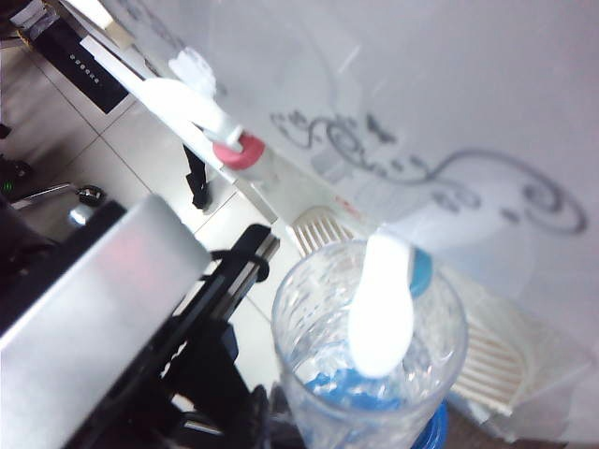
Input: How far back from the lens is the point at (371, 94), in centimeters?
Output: 7.4 cm.
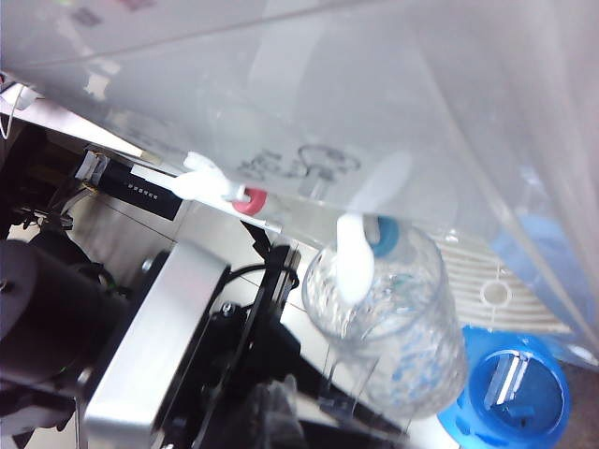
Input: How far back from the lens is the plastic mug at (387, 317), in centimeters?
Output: 20.4 cm.
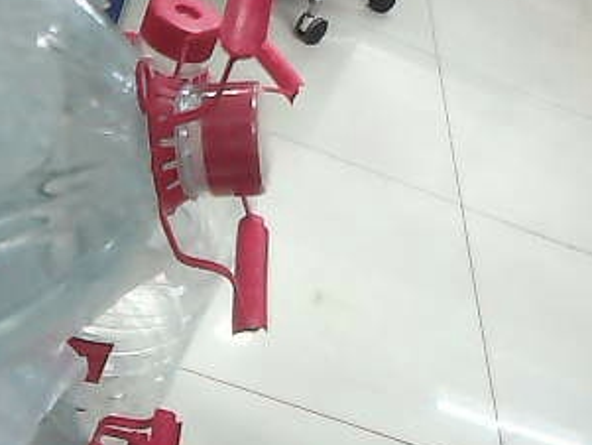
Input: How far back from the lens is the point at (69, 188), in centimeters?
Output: 39.4 cm.
